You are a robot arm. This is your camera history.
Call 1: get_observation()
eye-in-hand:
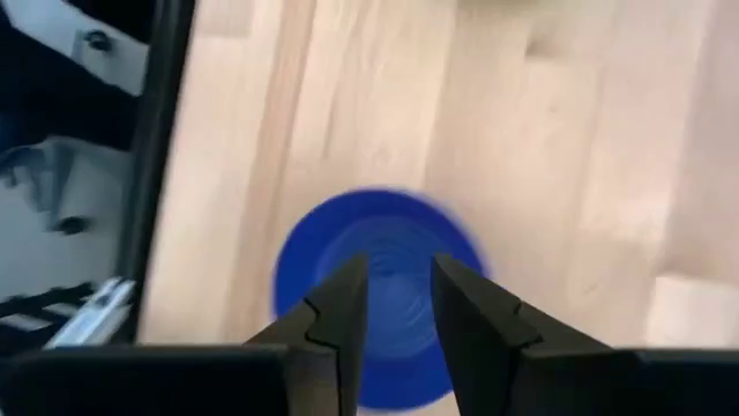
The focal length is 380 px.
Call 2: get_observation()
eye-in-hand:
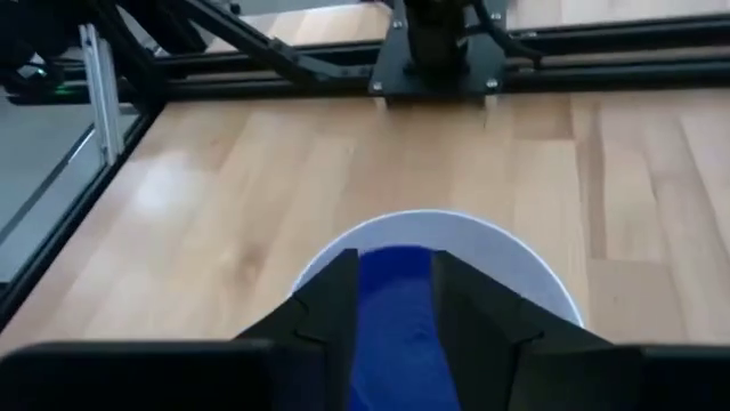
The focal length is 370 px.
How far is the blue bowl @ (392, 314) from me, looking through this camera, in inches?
8.7 inches

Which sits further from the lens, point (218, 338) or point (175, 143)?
Point (175, 143)

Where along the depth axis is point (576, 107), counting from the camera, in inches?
12.5 inches

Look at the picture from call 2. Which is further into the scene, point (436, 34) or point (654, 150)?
Point (436, 34)

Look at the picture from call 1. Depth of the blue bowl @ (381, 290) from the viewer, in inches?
9.1 inches

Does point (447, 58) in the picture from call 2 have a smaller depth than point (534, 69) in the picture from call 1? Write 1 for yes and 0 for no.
0

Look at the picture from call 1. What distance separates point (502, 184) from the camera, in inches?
8.7 inches

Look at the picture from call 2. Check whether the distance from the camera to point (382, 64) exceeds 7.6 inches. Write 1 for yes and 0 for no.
1

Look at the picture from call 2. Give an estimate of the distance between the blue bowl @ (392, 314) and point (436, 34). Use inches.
9.7 inches

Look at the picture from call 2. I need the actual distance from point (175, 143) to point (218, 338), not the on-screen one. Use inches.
10.0 inches

